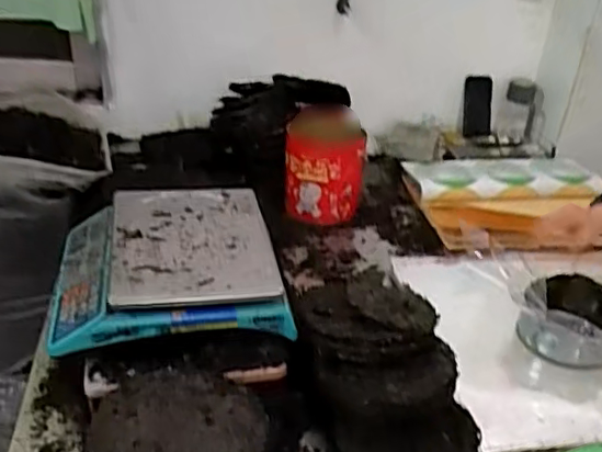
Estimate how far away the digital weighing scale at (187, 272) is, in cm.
102.3
